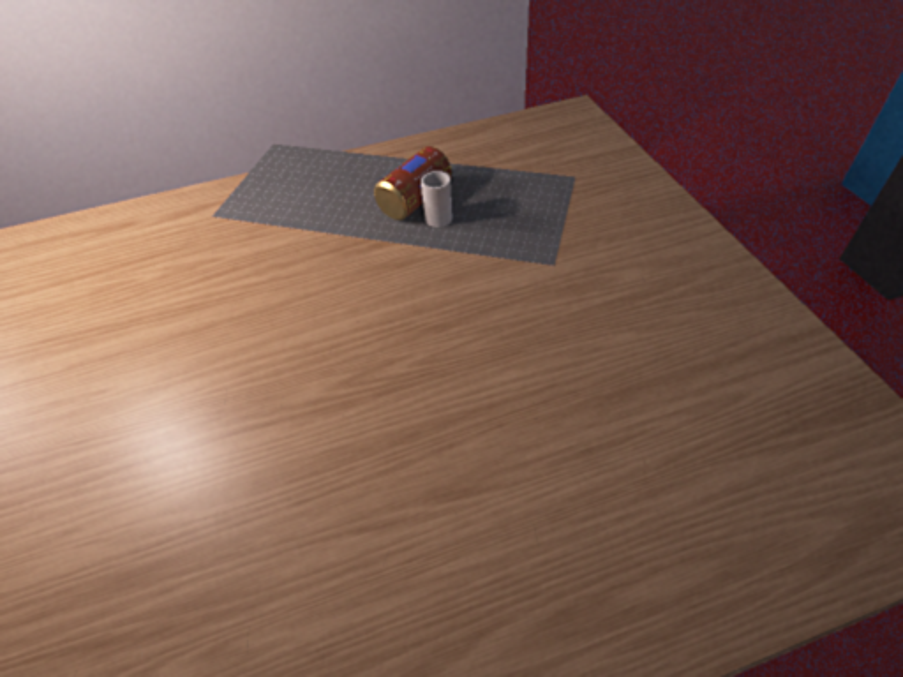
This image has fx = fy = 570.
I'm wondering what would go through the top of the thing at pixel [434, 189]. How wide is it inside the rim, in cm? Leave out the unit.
3.7
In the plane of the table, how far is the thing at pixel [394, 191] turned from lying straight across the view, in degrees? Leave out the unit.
54
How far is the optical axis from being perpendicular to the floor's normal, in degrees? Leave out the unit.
50
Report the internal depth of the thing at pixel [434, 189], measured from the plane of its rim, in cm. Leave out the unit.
6.4
